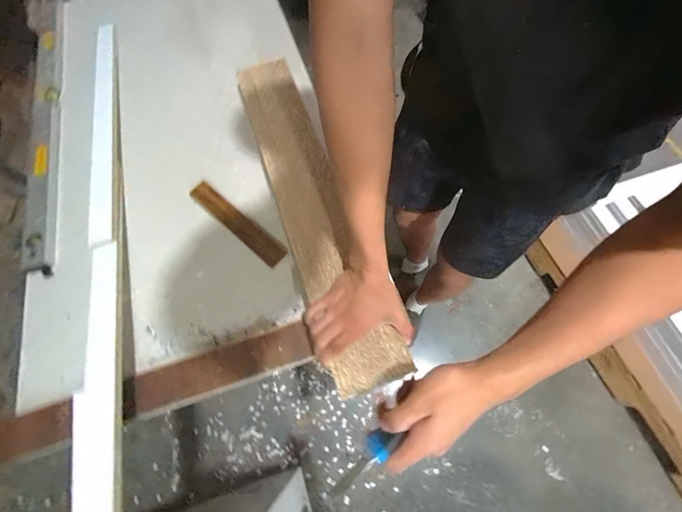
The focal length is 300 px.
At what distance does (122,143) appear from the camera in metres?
0.721

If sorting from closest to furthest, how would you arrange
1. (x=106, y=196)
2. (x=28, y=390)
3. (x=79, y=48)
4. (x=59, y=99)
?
(x=28, y=390)
(x=106, y=196)
(x=59, y=99)
(x=79, y=48)

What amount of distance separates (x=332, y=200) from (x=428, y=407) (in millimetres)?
394

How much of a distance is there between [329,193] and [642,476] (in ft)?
4.785

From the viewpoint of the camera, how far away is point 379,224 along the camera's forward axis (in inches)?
17.17

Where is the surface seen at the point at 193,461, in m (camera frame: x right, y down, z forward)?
(-0.566, 0.788, 1.167)

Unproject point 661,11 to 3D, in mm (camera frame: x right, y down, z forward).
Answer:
(228, -174, 217)

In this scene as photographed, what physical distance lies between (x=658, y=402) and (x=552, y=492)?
0.467 meters

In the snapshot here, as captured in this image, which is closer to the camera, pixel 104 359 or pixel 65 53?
pixel 104 359

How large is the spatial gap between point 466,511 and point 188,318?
1160 millimetres

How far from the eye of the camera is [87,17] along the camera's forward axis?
2.997 feet

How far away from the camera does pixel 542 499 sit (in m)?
1.059

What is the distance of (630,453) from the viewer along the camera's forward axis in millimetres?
1071

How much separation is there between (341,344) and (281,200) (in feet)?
0.985

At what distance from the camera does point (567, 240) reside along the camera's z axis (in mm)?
1168

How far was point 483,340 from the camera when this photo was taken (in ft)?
4.154

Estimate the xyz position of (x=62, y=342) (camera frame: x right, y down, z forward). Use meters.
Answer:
(-0.531, 0.166, 0.583)

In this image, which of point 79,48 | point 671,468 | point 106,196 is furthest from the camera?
point 671,468

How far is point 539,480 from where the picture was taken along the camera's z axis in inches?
42.43

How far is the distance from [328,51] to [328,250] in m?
0.305

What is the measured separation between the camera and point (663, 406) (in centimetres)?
101.0

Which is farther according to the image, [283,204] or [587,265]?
[283,204]

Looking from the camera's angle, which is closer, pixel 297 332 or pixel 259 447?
pixel 297 332
